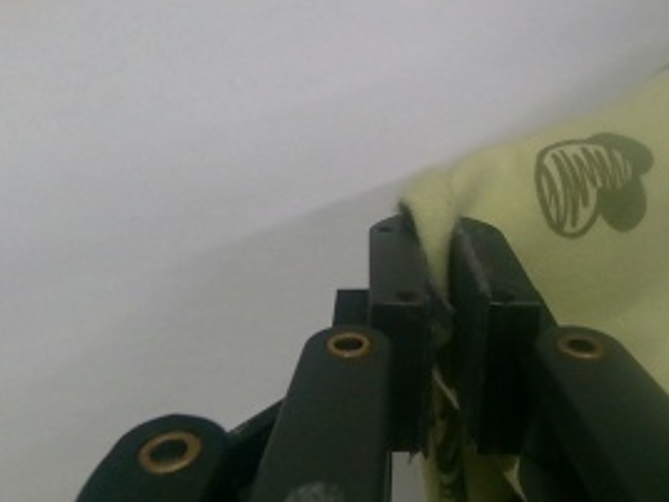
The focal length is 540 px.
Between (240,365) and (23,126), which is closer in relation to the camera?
(240,365)

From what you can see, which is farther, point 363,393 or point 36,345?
point 36,345

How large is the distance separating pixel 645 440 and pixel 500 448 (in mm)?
30

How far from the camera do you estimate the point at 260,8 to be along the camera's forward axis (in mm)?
241

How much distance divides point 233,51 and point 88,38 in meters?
0.05

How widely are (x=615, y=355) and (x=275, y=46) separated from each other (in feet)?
0.64

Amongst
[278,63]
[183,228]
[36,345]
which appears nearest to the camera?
[36,345]

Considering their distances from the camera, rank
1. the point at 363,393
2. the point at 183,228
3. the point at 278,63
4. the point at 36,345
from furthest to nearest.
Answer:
the point at 278,63, the point at 183,228, the point at 36,345, the point at 363,393

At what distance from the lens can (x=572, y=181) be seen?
13.4cm

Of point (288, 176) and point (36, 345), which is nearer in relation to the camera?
point (36, 345)

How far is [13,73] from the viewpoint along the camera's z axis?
0.654 feet

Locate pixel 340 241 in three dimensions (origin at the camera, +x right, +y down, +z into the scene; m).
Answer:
(0.002, -0.003, 0.171)

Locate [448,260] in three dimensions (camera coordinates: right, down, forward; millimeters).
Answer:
(22, 2, 102)

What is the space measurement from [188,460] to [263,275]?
0.335 feet

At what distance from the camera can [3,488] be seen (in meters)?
0.12

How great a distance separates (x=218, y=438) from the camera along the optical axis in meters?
0.06

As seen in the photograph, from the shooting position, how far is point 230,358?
0.14 meters

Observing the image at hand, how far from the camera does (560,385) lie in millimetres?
65

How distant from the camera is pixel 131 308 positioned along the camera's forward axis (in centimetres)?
15.0

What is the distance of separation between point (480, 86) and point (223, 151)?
0.373 feet

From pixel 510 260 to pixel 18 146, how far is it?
162 millimetres

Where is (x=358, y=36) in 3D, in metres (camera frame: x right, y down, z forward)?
(0.011, -0.094, 0.238)

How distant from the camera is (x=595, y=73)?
0.24 metres
